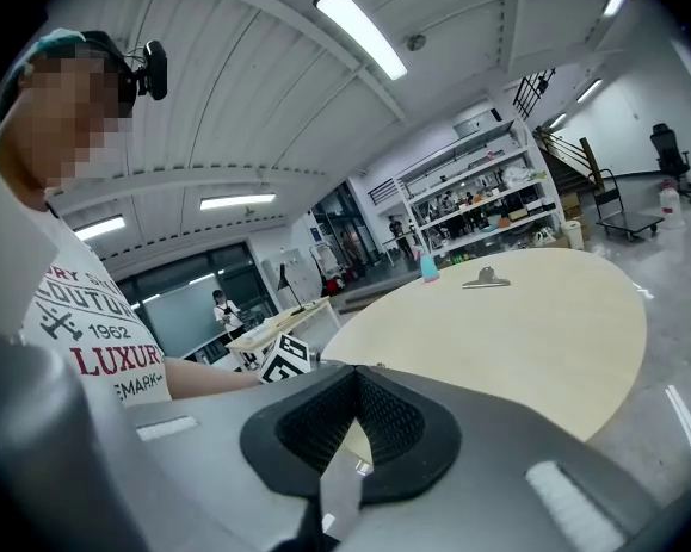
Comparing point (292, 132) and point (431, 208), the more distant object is point (431, 208).
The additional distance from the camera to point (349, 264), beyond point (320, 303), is 319 cm.
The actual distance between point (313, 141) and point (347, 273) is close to 345 cm.
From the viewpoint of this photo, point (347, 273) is 507 cm away.
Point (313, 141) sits 221 cm from the camera.
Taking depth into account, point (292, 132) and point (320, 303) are 215 cm apart.
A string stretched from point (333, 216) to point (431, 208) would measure 303 cm.
